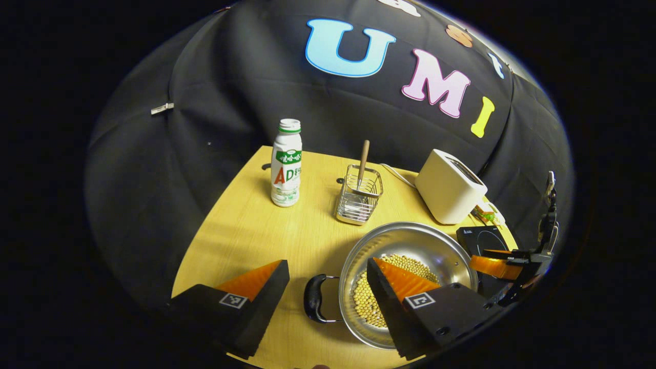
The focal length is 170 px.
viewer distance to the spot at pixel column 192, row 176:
53.5cm
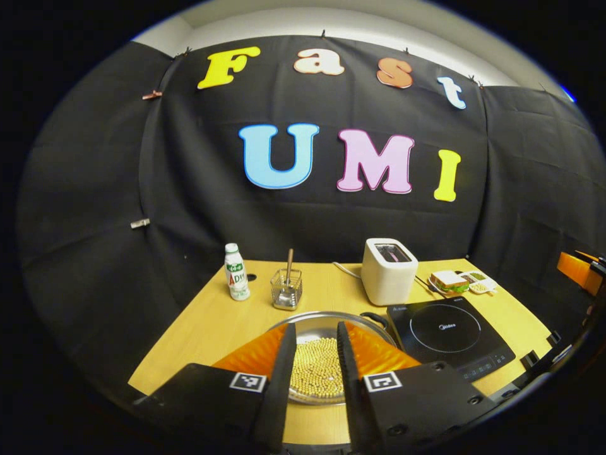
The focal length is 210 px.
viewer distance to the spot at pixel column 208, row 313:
50.3cm
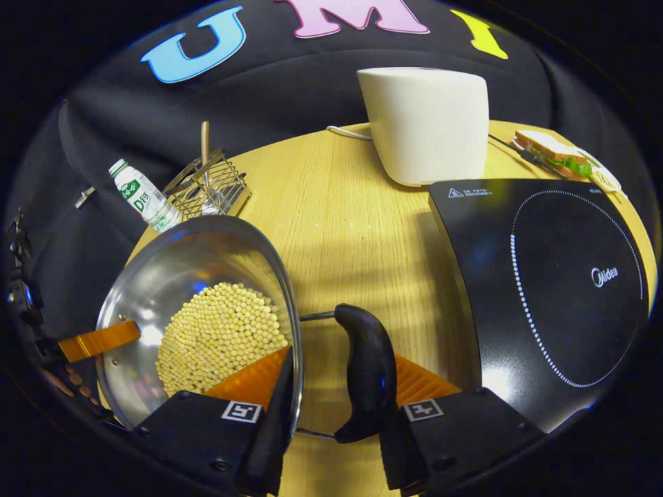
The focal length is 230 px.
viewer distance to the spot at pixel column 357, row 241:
20.7cm
